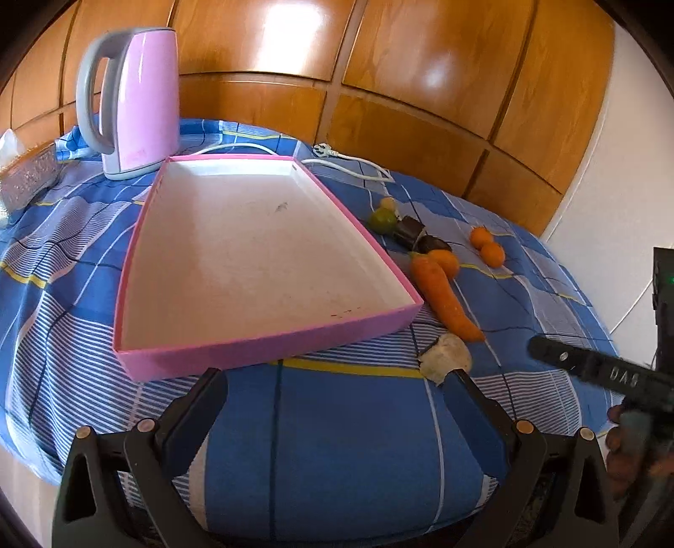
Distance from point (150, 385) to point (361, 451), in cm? 11.9 cm
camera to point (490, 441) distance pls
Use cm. 6.1 cm
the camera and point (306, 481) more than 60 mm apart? yes
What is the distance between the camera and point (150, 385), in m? 0.108 m
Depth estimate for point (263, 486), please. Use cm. 9.4 cm
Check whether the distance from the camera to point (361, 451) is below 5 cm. no
